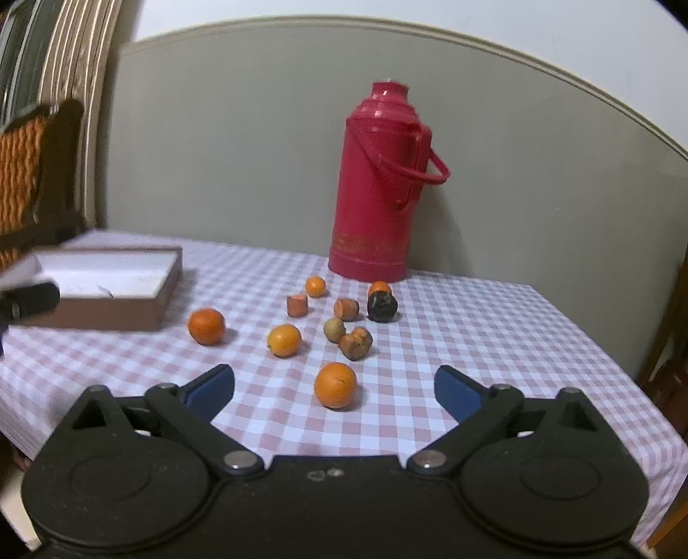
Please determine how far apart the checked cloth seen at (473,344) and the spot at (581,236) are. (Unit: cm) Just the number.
53.9
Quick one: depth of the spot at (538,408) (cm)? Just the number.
7.9
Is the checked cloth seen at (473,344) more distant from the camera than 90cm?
No
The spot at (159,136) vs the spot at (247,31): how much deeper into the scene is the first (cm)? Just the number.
10.7
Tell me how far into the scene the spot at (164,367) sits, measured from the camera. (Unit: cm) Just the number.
27.6
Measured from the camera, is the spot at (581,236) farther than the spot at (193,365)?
Yes
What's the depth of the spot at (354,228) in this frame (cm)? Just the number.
55.1
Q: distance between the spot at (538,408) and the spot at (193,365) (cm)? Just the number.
29.7
